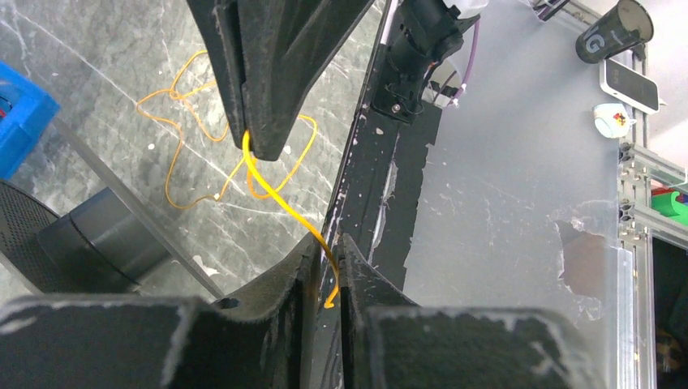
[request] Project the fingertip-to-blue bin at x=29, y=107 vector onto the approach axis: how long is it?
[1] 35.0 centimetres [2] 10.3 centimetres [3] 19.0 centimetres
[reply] [3]
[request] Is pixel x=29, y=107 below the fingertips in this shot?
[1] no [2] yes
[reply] [1]
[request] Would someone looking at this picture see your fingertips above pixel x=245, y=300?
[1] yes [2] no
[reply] [1]
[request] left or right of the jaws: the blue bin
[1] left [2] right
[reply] [1]
